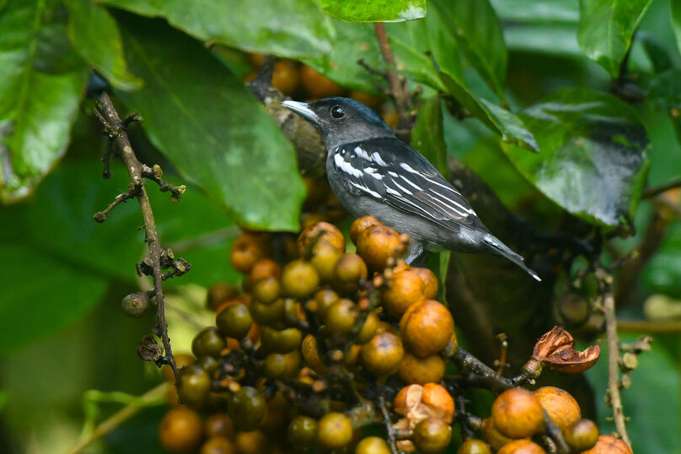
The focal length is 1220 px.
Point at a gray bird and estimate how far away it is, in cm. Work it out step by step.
Pixel: (396, 183)
Edge pixels: (282, 102), (539, 280)
Apparent span = sqrt((539 - 282)^2 + (280 - 102)^2) = 313 px
Physical span: about 14.9 cm
Distance = focal length * physical span / apparent span = 1220 * 14.9 / 313 = 58.1 cm
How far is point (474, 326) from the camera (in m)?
0.580
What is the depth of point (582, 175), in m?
0.526
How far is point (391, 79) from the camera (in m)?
0.553
